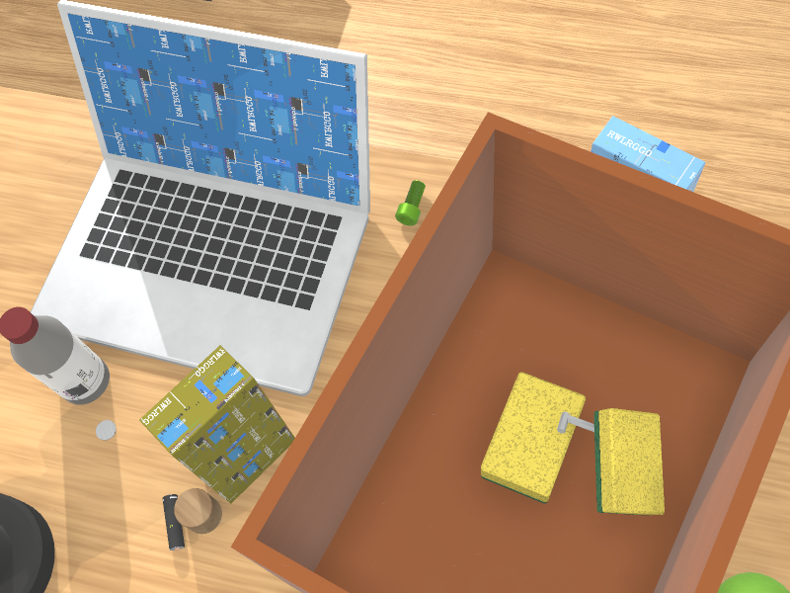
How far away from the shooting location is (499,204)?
33.76 inches

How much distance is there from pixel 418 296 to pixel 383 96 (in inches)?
47.78

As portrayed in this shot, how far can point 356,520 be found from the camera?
84.5 cm

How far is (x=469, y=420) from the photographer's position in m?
0.88

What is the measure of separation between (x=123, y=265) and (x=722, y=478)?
62.6 cm

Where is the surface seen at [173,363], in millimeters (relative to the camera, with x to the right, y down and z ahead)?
(-225, 68, 926)

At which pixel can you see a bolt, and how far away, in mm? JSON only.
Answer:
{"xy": [411, 205], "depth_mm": 954}

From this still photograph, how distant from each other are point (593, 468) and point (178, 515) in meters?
0.38

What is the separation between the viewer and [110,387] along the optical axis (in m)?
0.93

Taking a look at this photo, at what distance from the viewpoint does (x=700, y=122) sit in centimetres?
180.1

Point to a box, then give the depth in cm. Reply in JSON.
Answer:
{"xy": [220, 425], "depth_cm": 73.1}

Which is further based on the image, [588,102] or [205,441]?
[588,102]

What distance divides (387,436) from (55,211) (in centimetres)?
46.0

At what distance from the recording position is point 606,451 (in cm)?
79.2

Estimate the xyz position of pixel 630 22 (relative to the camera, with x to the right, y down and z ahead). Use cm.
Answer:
(49.5, -57.6, 191.6)

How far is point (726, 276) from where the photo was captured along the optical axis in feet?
2.52

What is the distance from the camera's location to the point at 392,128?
1857mm

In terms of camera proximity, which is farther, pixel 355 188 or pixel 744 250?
pixel 355 188

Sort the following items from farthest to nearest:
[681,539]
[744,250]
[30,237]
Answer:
[30,237] > [681,539] > [744,250]
